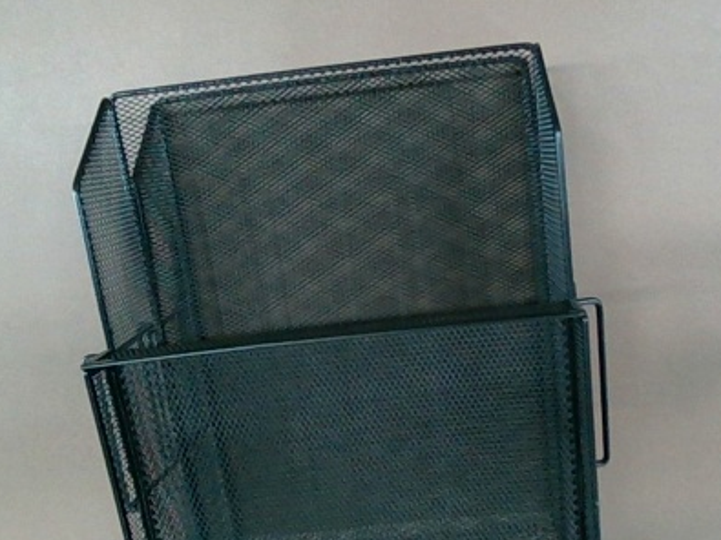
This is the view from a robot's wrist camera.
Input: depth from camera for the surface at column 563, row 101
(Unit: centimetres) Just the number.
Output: 46
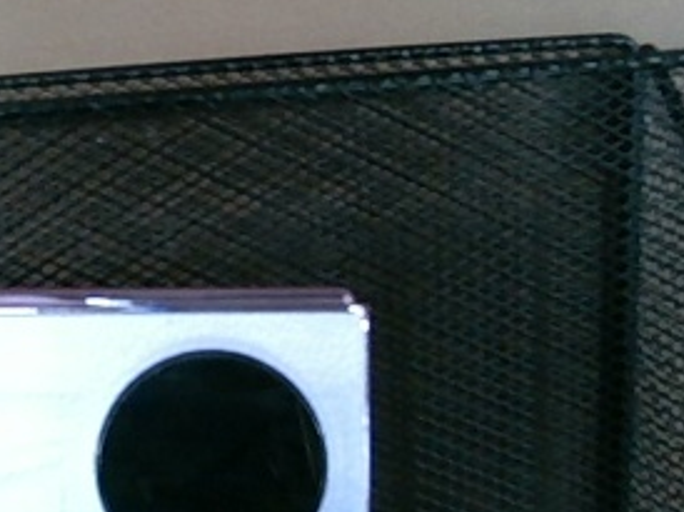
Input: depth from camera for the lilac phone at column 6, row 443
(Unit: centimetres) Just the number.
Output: 13
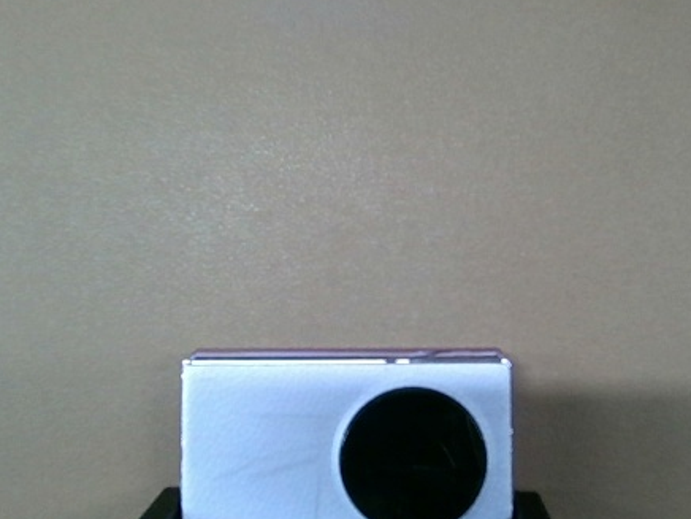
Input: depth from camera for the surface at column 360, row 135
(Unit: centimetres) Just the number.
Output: 16
